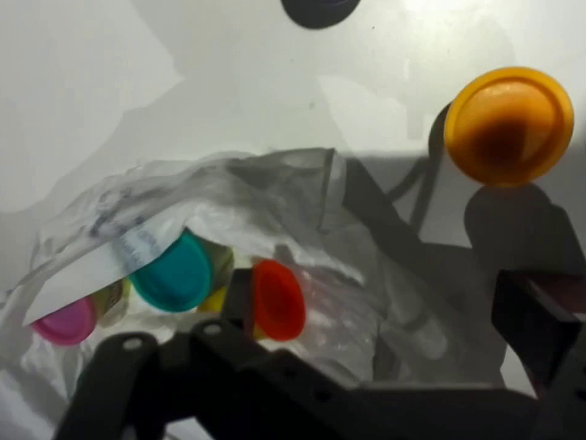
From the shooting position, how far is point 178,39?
0.271 metres

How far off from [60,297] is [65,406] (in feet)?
0.416

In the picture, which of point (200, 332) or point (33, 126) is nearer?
point (200, 332)

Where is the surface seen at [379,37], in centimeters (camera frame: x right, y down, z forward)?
(4.7, -9.9, 24.5)

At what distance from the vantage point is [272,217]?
228 millimetres

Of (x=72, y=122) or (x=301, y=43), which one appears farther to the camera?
(x=72, y=122)

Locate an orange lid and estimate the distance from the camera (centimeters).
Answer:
(509, 126), 19.5 centimeters

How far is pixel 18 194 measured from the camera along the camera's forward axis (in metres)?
0.335

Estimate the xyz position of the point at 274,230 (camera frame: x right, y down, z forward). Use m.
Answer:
(-0.009, 0.005, 0.226)

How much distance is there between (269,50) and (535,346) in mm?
205

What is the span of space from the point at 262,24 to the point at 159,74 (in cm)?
7.3

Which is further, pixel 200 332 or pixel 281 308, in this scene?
pixel 281 308

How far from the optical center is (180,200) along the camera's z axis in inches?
9.08

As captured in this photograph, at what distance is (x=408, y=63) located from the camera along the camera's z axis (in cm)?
24.6

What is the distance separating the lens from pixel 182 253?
0.247 m

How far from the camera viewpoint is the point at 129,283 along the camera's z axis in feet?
1.037

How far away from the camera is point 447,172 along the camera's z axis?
25.8cm

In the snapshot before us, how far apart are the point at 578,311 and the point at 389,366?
103mm
